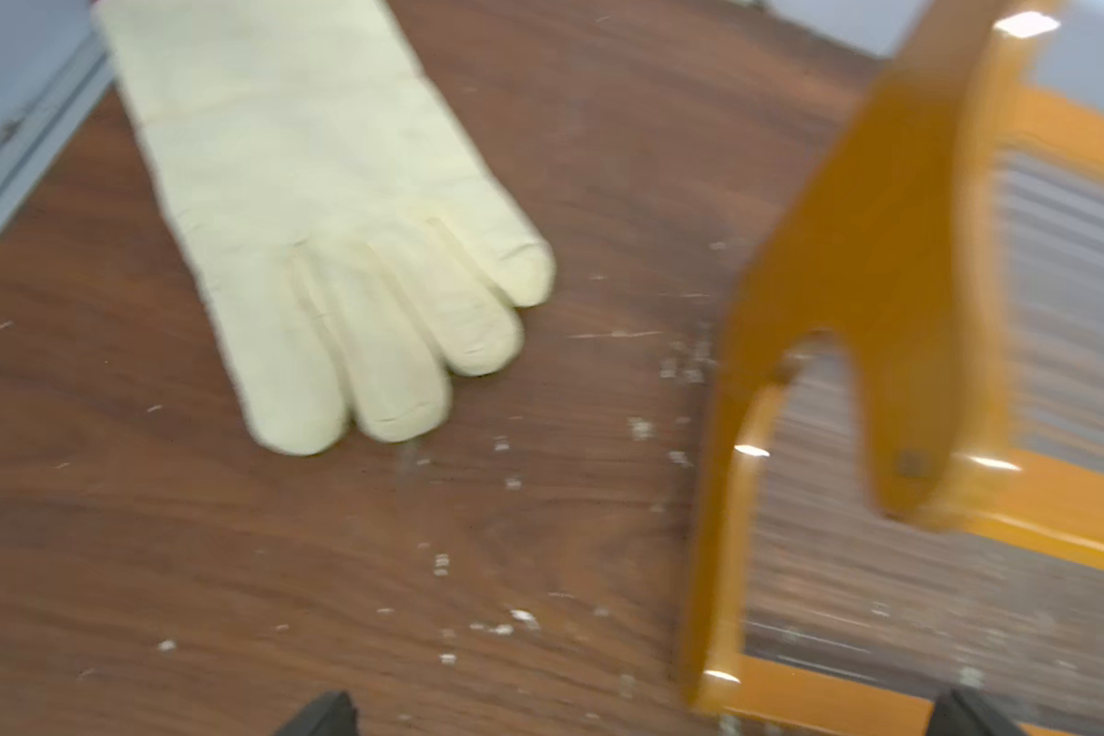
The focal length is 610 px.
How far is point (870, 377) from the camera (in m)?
0.165
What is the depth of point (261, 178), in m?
0.273
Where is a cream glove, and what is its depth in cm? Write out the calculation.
Position in the image: (323, 213)
Endpoints: (179, 247), (465, 133)
Size in pixels = √((465 - 179)² + (247 - 133)²) = 308 px
Actual size ≈ 13.9 cm
Depth = focal length × actual size / size in pixels = 610 × 13.9 / 308 = 27.5 cm
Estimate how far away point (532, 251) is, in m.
0.296
